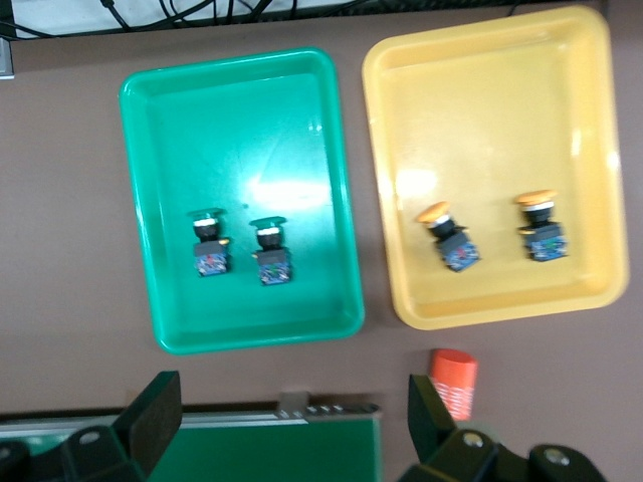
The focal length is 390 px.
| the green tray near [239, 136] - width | 25 centimeters. |
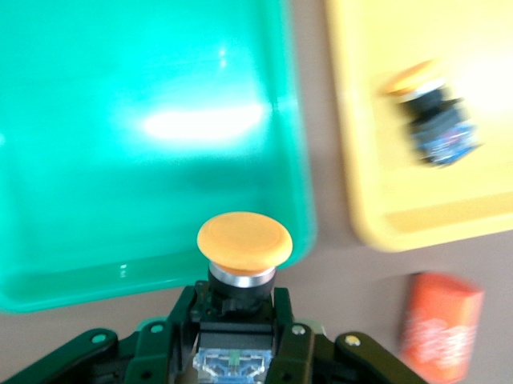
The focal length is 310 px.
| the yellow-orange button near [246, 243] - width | 4 centimeters. |
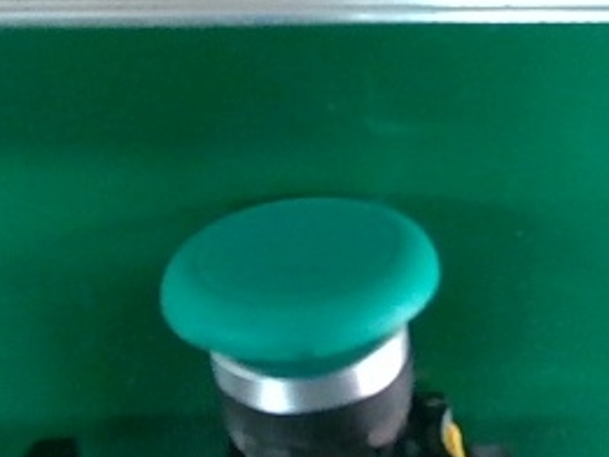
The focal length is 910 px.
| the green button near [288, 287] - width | 4 centimeters. |
